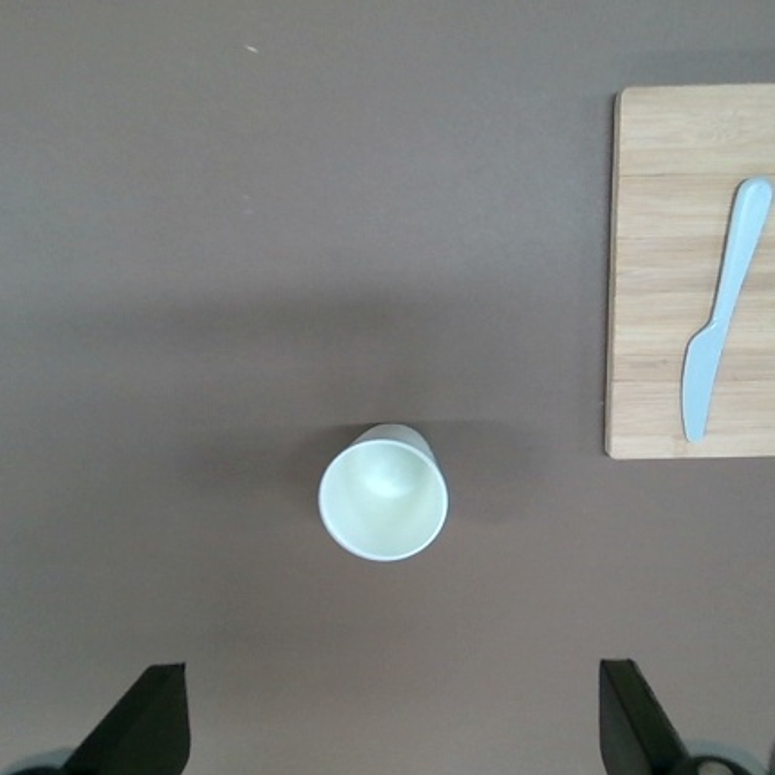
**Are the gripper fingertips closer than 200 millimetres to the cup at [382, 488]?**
No.

